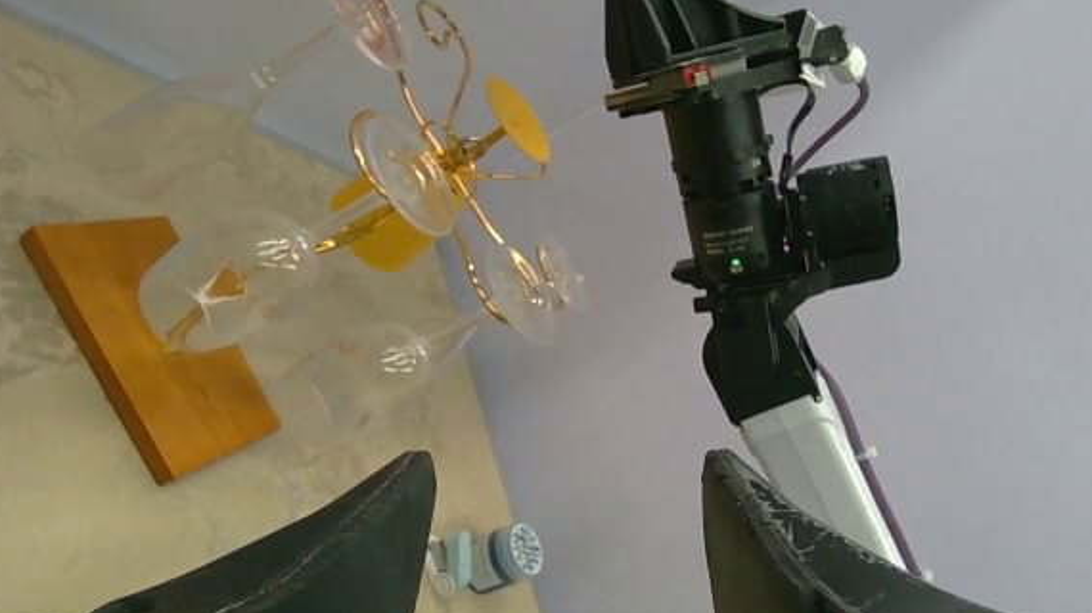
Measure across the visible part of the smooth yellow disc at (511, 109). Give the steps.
Physical span ≈ 7.2 cm
Edges: (489, 81), (549, 158)
Span in pixels = sqrt((549 - 489)^2 + (158 - 81)^2) = 98 px
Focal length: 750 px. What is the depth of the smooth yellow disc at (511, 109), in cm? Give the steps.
Distance = focal length * physical span / span in pixels = 750 * 7.2 / 98 = 55.1 cm
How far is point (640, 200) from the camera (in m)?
1.011
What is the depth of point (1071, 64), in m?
0.814
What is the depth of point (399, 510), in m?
0.119
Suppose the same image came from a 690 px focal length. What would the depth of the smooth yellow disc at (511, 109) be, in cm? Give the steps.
Distance = focal length * physical span / span in pixels = 690 * 7.2 / 98 = 50.7 cm
